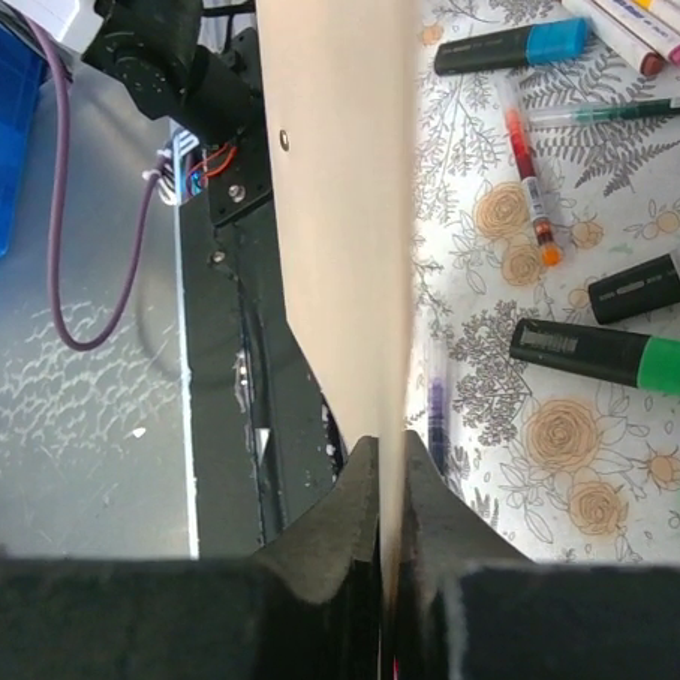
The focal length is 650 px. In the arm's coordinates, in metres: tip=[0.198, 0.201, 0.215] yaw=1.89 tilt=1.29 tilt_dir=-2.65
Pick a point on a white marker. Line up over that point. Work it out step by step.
White marker: pixel (622, 41)
Going straight down, the gripper lands at: (611, 537)
Offset right in the picture ≈ 0.045 m
Offset up in the picture ≈ 0.283 m
Picture right, in the arm's axes = (cos(yaw), sin(yaw)) = (cos(1.89), sin(1.89)) = (-0.314, 0.949)
Picture up, in the arm's axes = (-sin(yaw), cos(yaw)) = (-0.949, -0.314)
Move = offset right × picture right + offset up × picture up = 0.045 × (-0.314, 0.949) + 0.283 × (-0.949, -0.314) = (-0.283, -0.046) m
New position = tip + move = (0.198, 0.201) + (-0.283, -0.046) = (-0.085, 0.155) m
Distance to move = √((-0.283)² + (-0.046)²) = 0.287 m
Lined up to begin with (within 0.02 m)? 0.287 ≥ 0.02, so no
